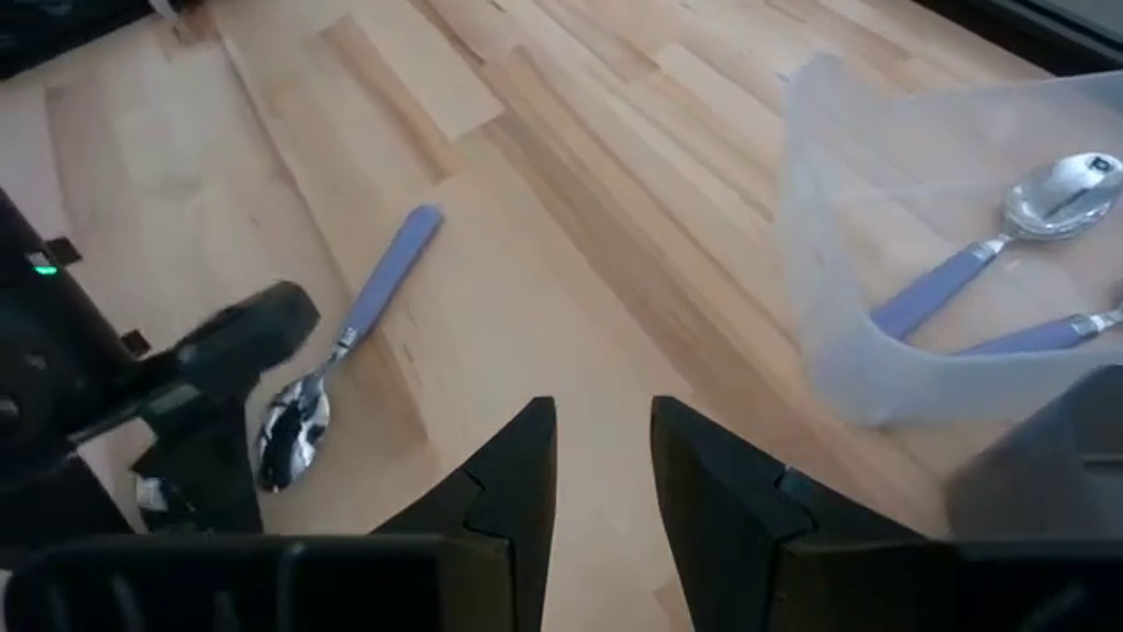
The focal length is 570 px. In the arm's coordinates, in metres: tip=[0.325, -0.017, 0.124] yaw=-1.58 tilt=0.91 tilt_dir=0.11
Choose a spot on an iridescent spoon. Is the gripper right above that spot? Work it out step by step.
Iridescent spoon: at (299, 418)
Spot straight below the gripper: (638, 544)
Error right in the picture ≈ -0.154 m
Error up in the picture ≈ 0.058 m
Picture right, in the arm's axes = (cos(yaw), sin(yaw)) = (cos(-1.58), sin(-1.58)) = (-0.009, -1.000)
Picture up, in the arm's axes = (-sin(yaw), cos(yaw)) = (1.000, -0.009)
Move = error right × picture right + error up × picture up = -0.154 × (-0.009, -1.000) + 0.058 × (1.000, -0.009) = (0.059, 0.153) m
Target = tip + move = (0.325, -0.017) + (0.059, 0.153) = (0.384, 0.136) m
Length of the move = √(0.059² + 0.153²) = 0.164 m
Lined up (within 0.02 m)? 0.164 ≥ 0.02, so no
